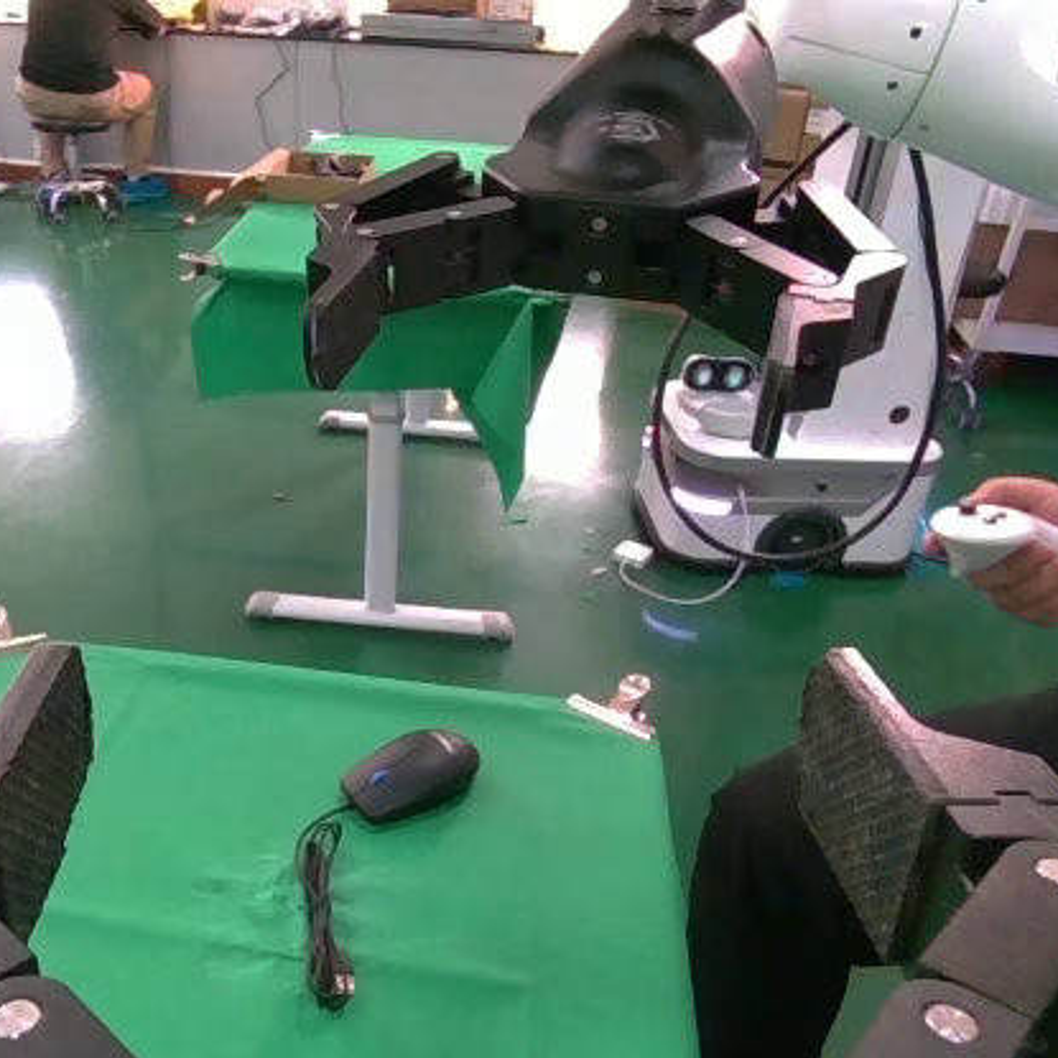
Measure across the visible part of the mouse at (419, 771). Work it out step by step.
True size ≈ 10.6 cm
Edges: (354, 805), (472, 745)
Size in the image = √((472 - 354)² + (805 - 745)²) = 132 px
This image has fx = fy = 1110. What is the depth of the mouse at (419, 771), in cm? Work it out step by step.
Distance = focal length · true size / size in the image = 1110 · 10.6 / 132 = 89.1 cm
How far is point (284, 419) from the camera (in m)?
3.431
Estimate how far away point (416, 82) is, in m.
5.199
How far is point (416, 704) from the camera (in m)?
0.956
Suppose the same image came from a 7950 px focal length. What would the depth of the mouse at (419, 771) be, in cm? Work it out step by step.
Distance = focal length · true size / size in the image = 7950 · 10.6 / 132 = 638.4 cm
